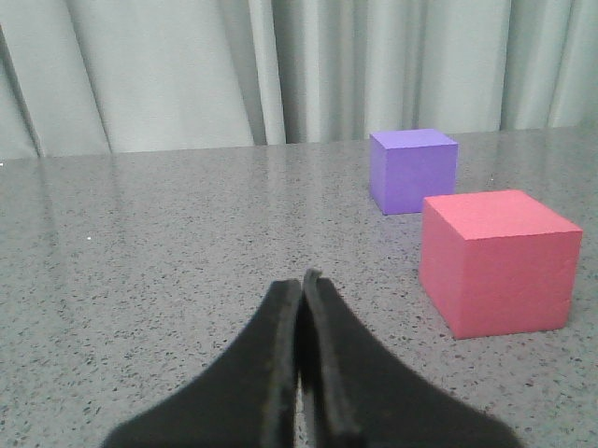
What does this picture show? A pinkish-red cube and a purple cube sit on a speckled grey surface in front of a pale curtain-like backdrop, with a dark, blurry pointed shape in the foreground.
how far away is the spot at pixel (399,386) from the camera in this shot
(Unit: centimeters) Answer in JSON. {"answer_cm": 6.9}
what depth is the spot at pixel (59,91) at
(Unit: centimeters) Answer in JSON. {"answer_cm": 59.5}
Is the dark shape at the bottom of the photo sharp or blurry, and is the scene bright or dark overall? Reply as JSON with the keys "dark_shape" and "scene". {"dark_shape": "blurry", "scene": "bright"}
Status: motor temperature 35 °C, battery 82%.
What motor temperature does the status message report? The motor temperature is 35 °C.
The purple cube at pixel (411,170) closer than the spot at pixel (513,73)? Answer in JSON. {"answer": true}
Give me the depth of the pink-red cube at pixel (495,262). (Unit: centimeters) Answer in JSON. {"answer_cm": 22.6}
